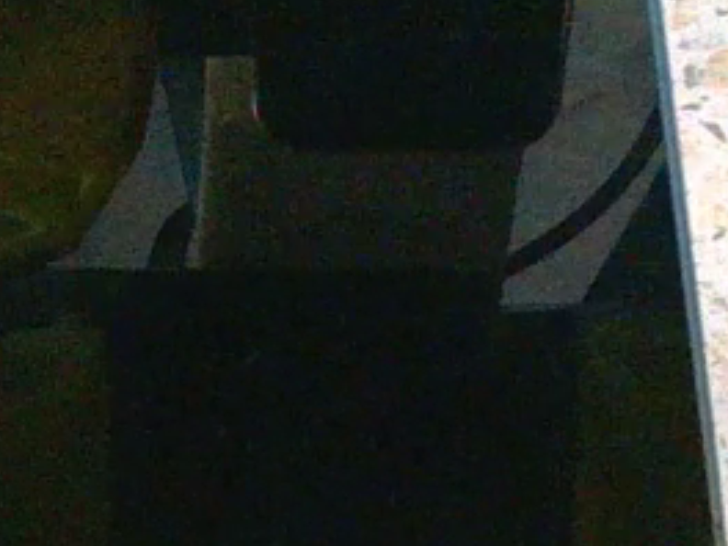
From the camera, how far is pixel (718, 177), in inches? 5.3
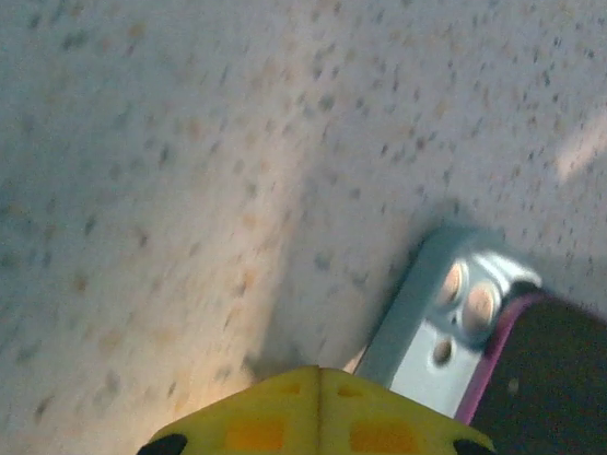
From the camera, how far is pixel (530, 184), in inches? 5.2
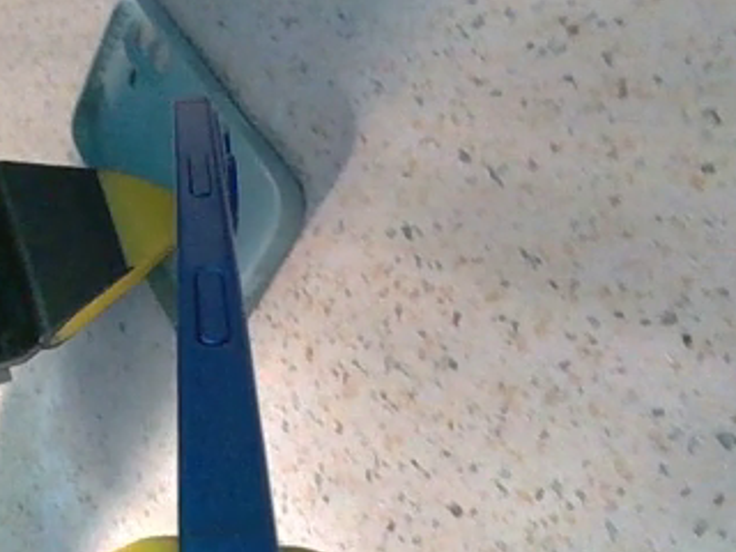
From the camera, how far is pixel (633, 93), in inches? 8.2
